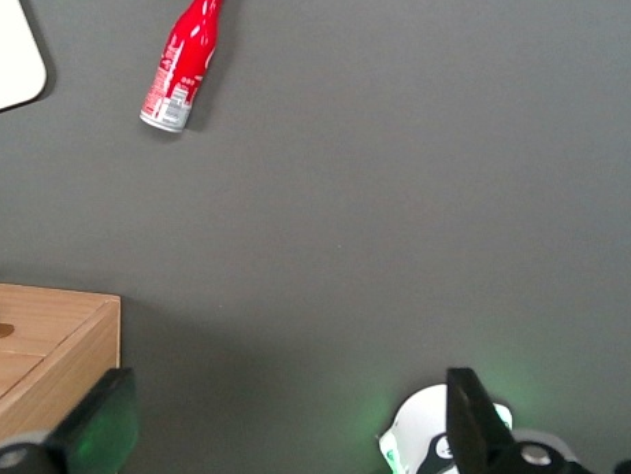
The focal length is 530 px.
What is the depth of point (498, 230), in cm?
68.0
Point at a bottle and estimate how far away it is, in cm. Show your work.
Position in the image: (189, 48)
Edge pixels: (167, 42), (209, 58)
Size in the image = √((209 − 167)² + (58 − 42)²) = 45 px
True size ≈ 4.9 cm
Depth = focal length × true size ÷ size in the image = 530 × 4.9 ÷ 45 = 57.7 cm
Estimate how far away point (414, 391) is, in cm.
72.4
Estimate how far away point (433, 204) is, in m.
0.673
